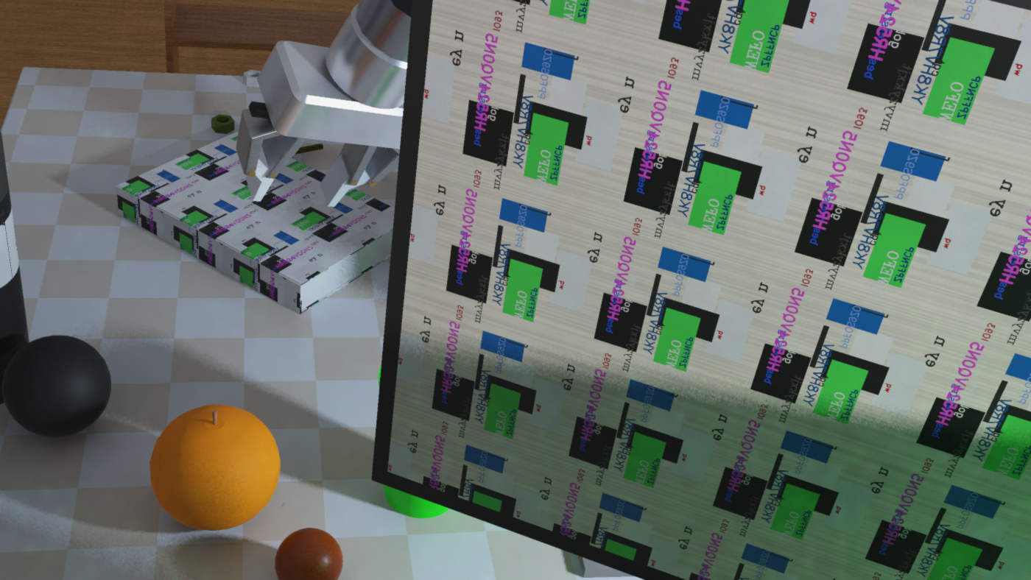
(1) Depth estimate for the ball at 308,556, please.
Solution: 26.7 inches.
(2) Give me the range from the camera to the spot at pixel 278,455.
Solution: 28.7 inches.
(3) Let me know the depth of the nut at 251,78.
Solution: 48.1 inches.
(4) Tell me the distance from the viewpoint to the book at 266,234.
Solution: 37.6 inches.
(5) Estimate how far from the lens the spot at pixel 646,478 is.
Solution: 22.3 inches.
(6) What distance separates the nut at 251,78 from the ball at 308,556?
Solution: 26.6 inches.
